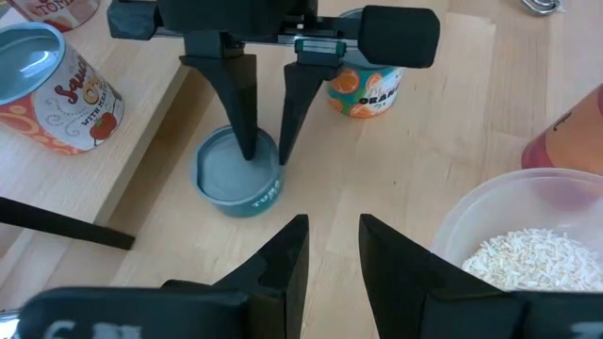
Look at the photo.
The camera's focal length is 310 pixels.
Work out how far point <133, 269> is from the camera's viewpoint. Measure in meters. Digits only. -> 0.222
Work out how far the orange-label can near <363, 89> is from the camera's viewpoint. Measure in meters. Digits only. -> 0.231
Work out how far point <531, 43> is from the camera's viewpoint. Measure in meters. Digits only. -> 0.288
Work out how far the flat teal tin near <236, 176> is from the camera's viewpoint. Measure in meters. Digits only. -> 0.218
Work out how far point <373, 52> is from the camera's viewpoint. Measure in meters. Digits only. -> 0.153
Work out how far point <500, 51> is from the camera's viewpoint. Measure in meters. Digits only. -> 0.286
